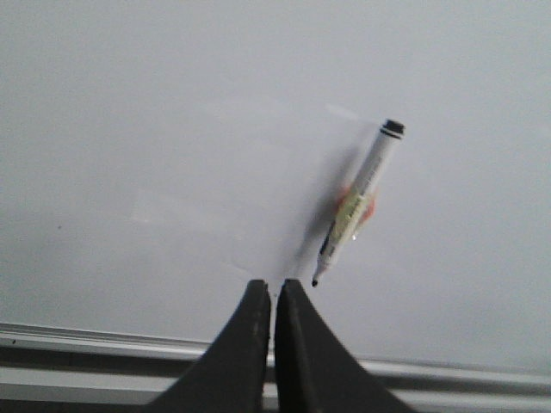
So how far is the spot at pixel <462, 226> from the spot at pixel <460, 237>? (in centimetres) Answer in JSON.
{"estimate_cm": 1.1}
How far is the spot at pixel <460, 237> from where the picture was taken? (in centimetres) Answer in JSON.
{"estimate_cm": 34.8}
Is the spot at pixel <462, 226> nearer to the point the photo was taken from than the spot at pixel <198, 221>? Answer in JSON.
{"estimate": false}
In terms of depth, which comes first from the camera: the spot at pixel <504, 385> or the spot at pixel <171, 128>? Answer in JSON.
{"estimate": "spot at pixel <171, 128>"}
What's the range from the camera to the spot at pixel <77, 280>? (in centimetres) Answer in JSON.
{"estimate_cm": 29.3}
Give the depth of the spot at pixel <3, 155> relative to the camera. (in centimetres) Answer in JSON.
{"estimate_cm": 24.4}
